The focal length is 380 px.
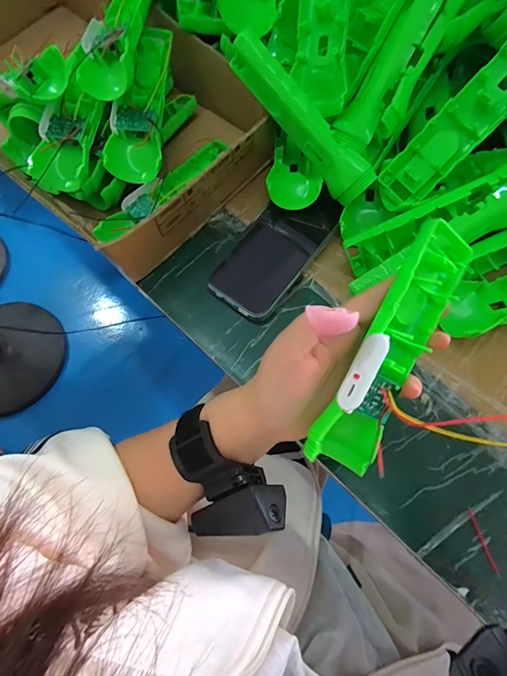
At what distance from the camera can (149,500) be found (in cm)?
26.6

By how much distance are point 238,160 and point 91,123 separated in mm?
142

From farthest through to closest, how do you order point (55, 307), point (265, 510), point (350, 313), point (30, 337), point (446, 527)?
point (55, 307) → point (30, 337) → point (446, 527) → point (265, 510) → point (350, 313)

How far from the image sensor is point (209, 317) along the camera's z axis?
1.190ft

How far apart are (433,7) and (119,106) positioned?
27.3cm

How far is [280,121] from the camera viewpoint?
1.127 ft

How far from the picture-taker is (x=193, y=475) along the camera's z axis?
10.26 inches

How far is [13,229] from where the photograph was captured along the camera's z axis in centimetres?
127.8

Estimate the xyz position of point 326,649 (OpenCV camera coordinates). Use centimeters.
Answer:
(6.1, 25.9, 31.4)

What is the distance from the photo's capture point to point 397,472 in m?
0.30

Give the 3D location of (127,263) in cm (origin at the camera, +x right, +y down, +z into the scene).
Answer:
(-11.7, -7.0, 34.9)

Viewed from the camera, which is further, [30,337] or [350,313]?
[30,337]

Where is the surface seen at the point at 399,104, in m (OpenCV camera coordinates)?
(0.120, -0.192, 0.308)

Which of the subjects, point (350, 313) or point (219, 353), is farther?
point (219, 353)

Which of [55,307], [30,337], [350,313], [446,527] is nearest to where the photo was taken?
[350,313]

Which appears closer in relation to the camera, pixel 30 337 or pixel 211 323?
pixel 211 323

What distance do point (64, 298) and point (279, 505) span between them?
3.915 feet

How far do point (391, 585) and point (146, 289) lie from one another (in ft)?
1.36

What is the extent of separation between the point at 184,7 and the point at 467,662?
0.55m

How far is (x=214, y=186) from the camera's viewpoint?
0.36 m

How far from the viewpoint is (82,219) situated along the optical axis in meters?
0.40

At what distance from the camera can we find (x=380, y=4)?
31.1cm

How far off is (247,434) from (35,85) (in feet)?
1.27
